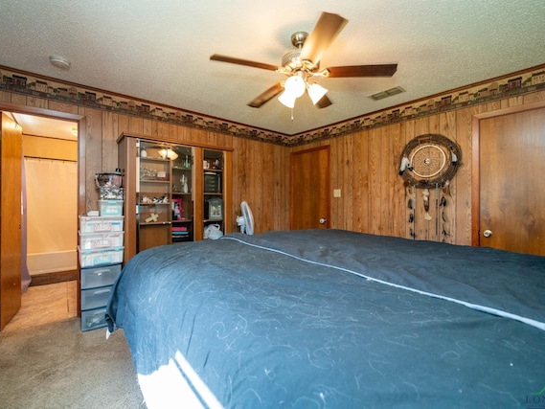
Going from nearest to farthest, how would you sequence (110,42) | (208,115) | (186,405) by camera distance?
1. (186,405)
2. (110,42)
3. (208,115)

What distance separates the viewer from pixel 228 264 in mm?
1236

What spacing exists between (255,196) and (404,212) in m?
2.15

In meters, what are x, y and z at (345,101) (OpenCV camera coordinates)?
(0.84, -1.19, 2.75)

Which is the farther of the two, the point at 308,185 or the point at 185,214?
the point at 308,185

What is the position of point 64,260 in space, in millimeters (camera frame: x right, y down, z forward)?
(-3558, 955, 4385)

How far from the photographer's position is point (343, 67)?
5.34 feet

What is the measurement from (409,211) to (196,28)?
106 inches

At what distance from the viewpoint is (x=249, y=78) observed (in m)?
2.28

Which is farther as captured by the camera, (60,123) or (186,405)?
(60,123)

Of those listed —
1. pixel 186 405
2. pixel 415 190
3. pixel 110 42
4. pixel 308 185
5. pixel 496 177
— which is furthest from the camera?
pixel 308 185

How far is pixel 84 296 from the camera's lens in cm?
232

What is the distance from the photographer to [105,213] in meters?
2.47

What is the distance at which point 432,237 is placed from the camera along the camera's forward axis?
8.49 feet

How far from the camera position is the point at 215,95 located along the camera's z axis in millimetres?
2680

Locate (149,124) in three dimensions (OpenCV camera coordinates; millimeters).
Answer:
(-1462, -968, 3009)

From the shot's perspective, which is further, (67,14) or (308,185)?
(308,185)

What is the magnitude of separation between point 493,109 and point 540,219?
108cm

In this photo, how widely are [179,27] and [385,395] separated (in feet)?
6.96

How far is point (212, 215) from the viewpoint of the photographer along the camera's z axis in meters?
3.14

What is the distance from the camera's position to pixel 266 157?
4057mm

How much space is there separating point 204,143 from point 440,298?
2.96 m

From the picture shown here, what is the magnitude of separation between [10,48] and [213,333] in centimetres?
268
